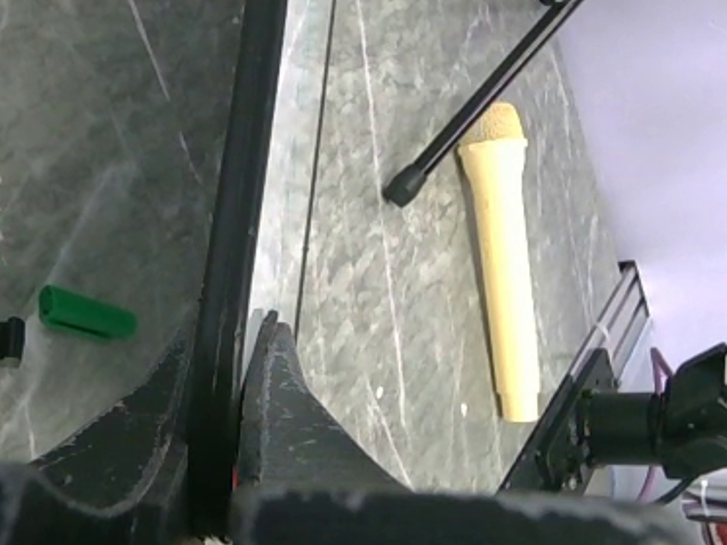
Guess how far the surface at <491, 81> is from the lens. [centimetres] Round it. Roughly 49cm.
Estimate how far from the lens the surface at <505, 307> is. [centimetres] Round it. Roughly 58cm.
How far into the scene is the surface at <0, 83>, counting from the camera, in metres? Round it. Roughly 0.27m.
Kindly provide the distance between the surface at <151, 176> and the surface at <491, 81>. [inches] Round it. Roughly 10in.
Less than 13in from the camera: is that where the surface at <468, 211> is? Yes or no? No.
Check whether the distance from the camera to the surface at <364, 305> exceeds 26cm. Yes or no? Yes.
